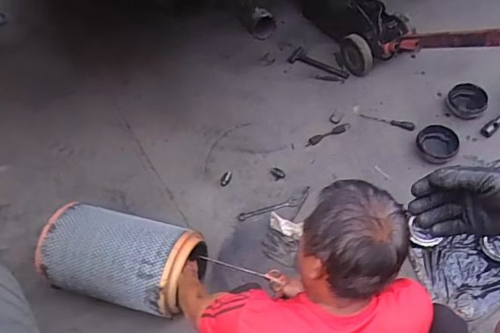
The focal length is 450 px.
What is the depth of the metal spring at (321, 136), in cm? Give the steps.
Opposite edges: (307, 143), (350, 125)
True size across the view ≈ 19.0 cm
Size in pixels = sqrt((350 - 307)^2 + (143 - 125)^2) = 47 px
Distance = focal length * true size / size in pixels = 450 * 19.0 / 47 = 181.9 cm
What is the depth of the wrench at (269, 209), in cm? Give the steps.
Opposite edges: (237, 217), (296, 202)
True size across the view ≈ 22.7 cm
Size in pixels = sqrt((296 - 237)^2 + (217 - 202)^2) = 61 px
Distance = focal length * true size / size in pixels = 450 * 22.7 / 61 = 167.5 cm
